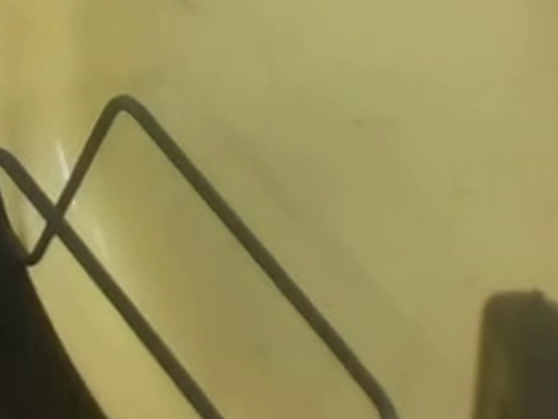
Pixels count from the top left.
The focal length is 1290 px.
Please tell me the depth of point <268, 1> as seen from the camera.

Estimated at 23.8 centimetres.

For this image, determine the depth of the plate at <379, 99>.

22.9 centimetres from the camera.

what is distance of point <127, 390> to the camera

About 30.1 centimetres from the camera.

How far are the plate at <379, 99> and point <268, 1> from each other?

Around 2.9 centimetres, point to point.

Point <450, 103> is how far from point <400, 140>?

~1.3 centimetres

Let me know the depth of point <439, 291>.

Approximately 23.5 centimetres.

